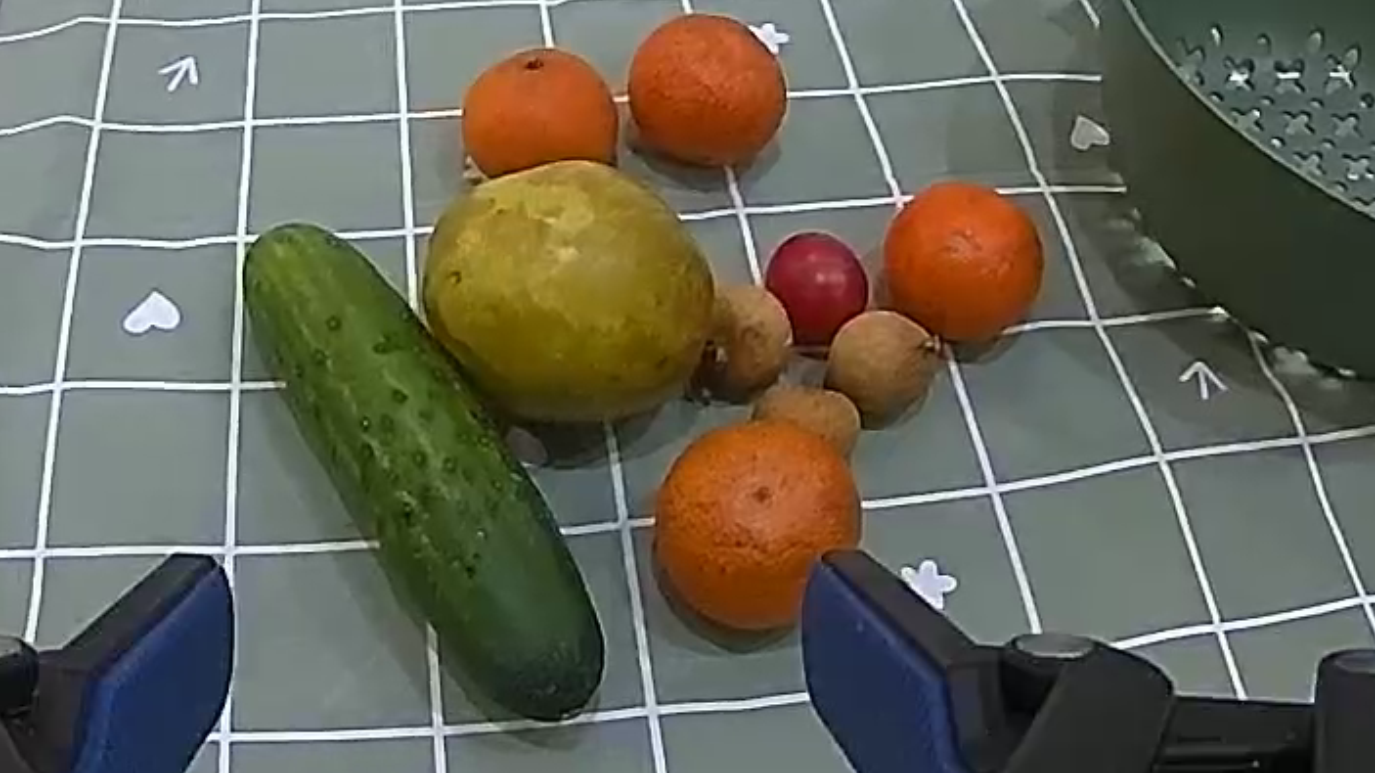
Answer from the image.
To increase the gap between the cucumber and the small red fruit @ (x=818, y=282) by moving only the cucumber, do I sweep it left or right in the image?
a. right
b. left
-> b
Looking at a see-through print of this image from the printed side, is the cucumber to the left or right of the small red fruit @ (x=818, y=282)?
a. left
b. right
-> a
